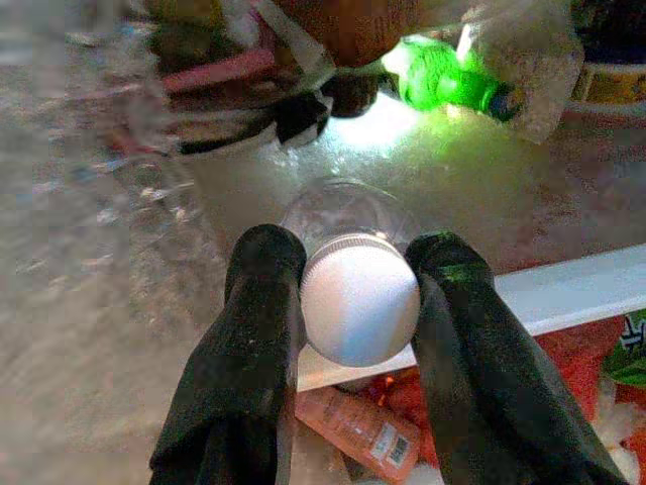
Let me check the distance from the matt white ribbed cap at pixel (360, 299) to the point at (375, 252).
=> They're about 1.1 centimetres apart.
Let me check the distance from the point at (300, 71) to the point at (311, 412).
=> They're about 25.1 centimetres apart.
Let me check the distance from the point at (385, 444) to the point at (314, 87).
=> They're about 27.6 centimetres apart.
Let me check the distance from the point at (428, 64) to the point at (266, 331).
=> They're about 37.0 centimetres apart.
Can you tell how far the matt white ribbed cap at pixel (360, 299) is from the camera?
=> Roughly 8.7 centimetres.
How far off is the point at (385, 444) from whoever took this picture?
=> Estimated at 29.6 centimetres.
